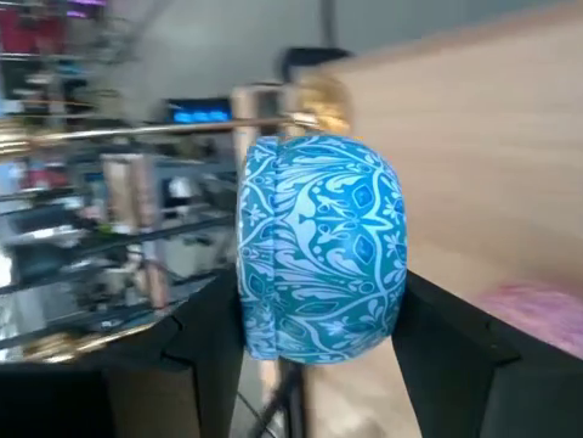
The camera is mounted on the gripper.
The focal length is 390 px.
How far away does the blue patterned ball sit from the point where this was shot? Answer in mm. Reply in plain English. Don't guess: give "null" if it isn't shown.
The photo places the blue patterned ball at a depth of 84mm.
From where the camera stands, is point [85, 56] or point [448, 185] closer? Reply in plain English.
Of point [85, 56] and point [448, 185], the one in front from the camera's view is point [448, 185].
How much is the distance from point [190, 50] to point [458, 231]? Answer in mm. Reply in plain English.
Between point [190, 50] and point [458, 231], the distance is 3389mm.
